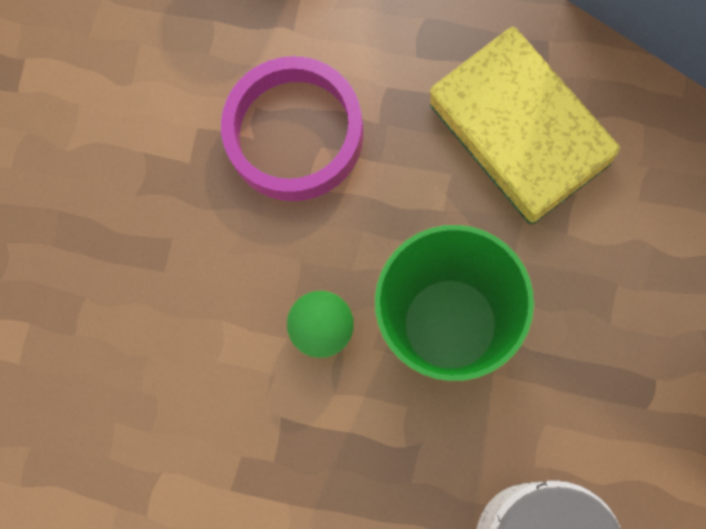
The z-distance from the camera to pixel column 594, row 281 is seventy centimetres.
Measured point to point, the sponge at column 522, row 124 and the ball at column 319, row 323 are eighteen centimetres apart.
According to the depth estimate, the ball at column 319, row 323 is sixty-six centimetres from the camera.
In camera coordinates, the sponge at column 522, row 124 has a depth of sixty-nine centimetres.
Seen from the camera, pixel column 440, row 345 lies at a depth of seventy centimetres.
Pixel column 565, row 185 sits sixty-eight centimetres from the camera.
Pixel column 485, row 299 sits seventy centimetres from the camera.
